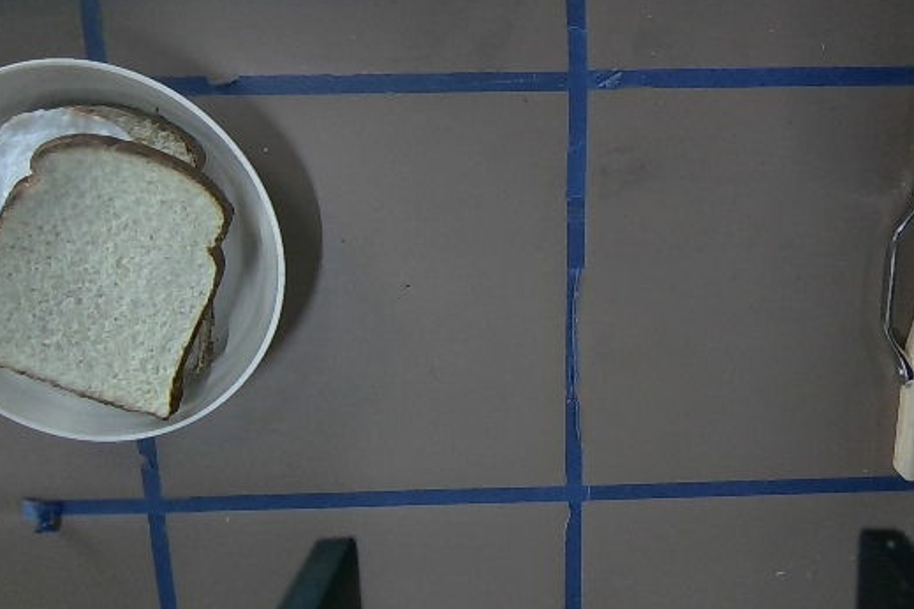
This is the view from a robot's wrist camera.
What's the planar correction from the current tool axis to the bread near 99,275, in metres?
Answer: The alignment correction needed for the bread near 99,275 in the tool frame is 0.229m left and 0.027m up.
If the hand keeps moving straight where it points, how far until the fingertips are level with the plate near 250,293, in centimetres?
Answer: In the pointing direction, the distance still to close between the jaws and the plate near 250,293 is 28.2cm.
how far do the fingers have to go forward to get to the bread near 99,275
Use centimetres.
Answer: Projected onto the approach axis, the distance from the fingertips to the bread near 99,275 comes to 24.2cm.
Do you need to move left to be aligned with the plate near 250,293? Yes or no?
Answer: yes
